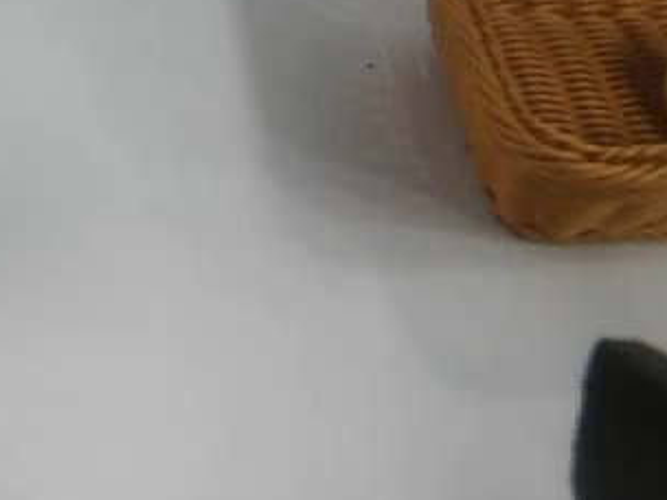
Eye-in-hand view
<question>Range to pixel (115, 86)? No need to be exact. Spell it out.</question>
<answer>nineteen inches</answer>
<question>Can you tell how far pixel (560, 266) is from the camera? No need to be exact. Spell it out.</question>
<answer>nineteen inches</answer>
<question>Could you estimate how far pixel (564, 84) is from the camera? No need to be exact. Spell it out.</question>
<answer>twenty inches</answer>
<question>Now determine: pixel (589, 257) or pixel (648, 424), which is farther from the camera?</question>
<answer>pixel (589, 257)</answer>
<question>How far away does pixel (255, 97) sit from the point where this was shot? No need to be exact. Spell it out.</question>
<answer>twenty inches</answer>
